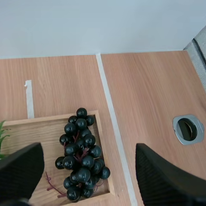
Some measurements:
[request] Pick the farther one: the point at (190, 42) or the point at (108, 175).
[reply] point at (190, 42)
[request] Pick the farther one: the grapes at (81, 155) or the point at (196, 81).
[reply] point at (196, 81)
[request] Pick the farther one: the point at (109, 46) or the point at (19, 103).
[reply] point at (109, 46)
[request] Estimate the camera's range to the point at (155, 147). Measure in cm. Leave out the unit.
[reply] 35.2
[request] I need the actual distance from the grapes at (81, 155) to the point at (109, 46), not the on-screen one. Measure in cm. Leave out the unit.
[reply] 25.7
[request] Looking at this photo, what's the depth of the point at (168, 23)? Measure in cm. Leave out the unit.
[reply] 36.4
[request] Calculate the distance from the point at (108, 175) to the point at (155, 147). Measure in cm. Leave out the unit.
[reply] 12.9
